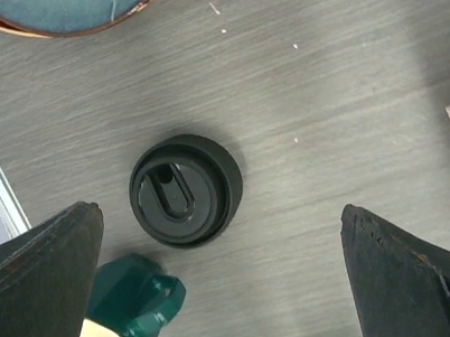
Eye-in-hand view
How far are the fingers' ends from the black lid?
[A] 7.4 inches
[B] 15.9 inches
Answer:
A
